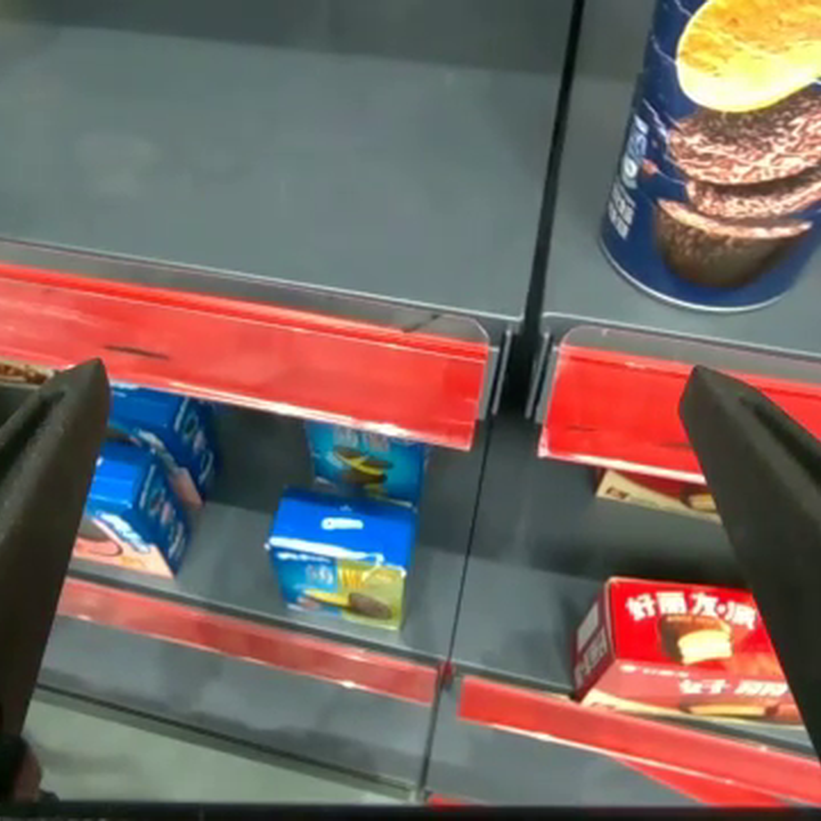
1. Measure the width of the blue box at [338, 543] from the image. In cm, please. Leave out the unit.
9.7
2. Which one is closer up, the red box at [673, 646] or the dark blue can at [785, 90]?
dark blue can
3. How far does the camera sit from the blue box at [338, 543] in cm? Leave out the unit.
51.0
